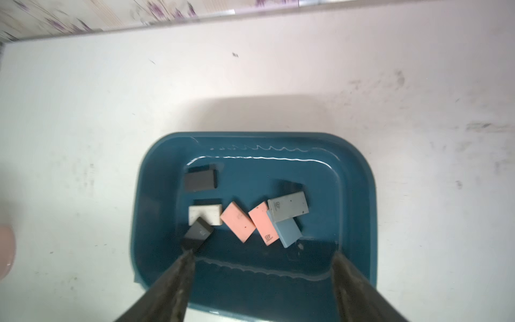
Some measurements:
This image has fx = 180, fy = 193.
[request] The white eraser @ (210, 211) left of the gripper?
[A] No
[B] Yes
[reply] B
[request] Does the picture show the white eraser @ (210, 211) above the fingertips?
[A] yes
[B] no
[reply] A
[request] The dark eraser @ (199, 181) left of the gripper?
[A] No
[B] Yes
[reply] B
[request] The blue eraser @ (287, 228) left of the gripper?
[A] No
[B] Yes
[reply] A
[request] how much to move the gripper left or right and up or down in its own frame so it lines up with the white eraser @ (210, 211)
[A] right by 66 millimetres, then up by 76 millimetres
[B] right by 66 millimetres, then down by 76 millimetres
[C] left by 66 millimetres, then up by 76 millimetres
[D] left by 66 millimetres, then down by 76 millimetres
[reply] D
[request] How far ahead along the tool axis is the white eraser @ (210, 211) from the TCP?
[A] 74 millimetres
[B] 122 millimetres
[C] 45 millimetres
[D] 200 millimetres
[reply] B
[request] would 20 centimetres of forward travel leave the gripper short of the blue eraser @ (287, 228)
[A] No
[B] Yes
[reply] A
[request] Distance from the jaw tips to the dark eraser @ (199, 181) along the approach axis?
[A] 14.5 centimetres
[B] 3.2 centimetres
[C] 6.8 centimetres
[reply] A
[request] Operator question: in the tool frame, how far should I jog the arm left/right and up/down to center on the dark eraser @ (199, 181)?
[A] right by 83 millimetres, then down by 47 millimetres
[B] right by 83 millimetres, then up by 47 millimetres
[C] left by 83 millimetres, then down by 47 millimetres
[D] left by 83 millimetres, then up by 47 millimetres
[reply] C
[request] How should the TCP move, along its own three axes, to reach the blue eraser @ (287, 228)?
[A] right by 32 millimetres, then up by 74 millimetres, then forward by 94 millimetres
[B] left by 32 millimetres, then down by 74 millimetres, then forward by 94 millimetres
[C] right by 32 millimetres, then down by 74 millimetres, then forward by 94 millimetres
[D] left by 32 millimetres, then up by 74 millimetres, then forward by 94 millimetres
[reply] C
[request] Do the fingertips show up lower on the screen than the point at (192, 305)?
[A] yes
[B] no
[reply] B
